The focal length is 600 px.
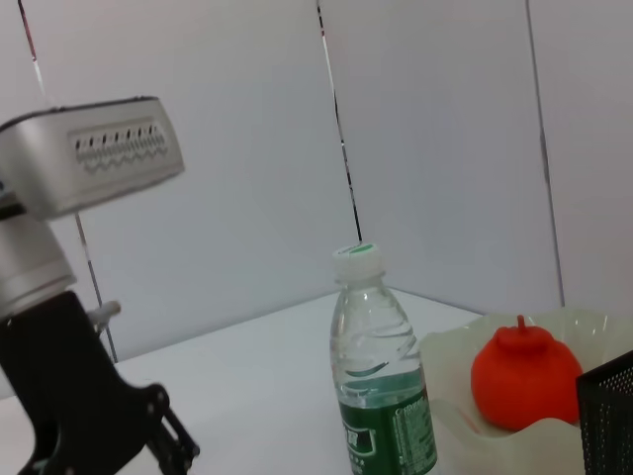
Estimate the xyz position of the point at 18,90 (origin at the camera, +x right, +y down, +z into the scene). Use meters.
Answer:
(-0.383, -0.186, 0.760)

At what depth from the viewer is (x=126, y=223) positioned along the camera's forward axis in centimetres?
83.0

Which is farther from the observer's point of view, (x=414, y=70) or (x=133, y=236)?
(x=133, y=236)

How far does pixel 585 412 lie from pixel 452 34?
1.545 ft

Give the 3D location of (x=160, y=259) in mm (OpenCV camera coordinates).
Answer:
(-230, 30, 853)

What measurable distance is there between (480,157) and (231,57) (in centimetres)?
39.7

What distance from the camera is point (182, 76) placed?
0.835 meters

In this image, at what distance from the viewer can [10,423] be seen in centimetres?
68.0

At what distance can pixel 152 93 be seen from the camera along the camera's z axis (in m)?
0.823

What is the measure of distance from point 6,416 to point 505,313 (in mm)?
592

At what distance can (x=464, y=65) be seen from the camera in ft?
2.143

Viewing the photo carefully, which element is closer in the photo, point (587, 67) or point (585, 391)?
point (585, 391)

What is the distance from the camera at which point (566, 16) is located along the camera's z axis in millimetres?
521

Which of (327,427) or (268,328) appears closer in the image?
(327,427)

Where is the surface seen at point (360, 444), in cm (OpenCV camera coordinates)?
(2.4, 13.2, 38.5)

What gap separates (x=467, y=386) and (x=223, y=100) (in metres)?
0.545

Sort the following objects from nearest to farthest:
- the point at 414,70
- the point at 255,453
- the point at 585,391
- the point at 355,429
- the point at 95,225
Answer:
the point at 585,391 < the point at 355,429 < the point at 255,453 < the point at 414,70 < the point at 95,225

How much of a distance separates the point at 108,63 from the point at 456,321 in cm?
55.9

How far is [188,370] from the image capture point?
2.426ft

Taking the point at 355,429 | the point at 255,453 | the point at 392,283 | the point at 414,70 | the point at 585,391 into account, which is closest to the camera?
the point at 585,391

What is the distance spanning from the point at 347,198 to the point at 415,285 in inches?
7.41

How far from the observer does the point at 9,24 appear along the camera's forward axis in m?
0.748

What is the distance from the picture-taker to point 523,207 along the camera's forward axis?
628 millimetres
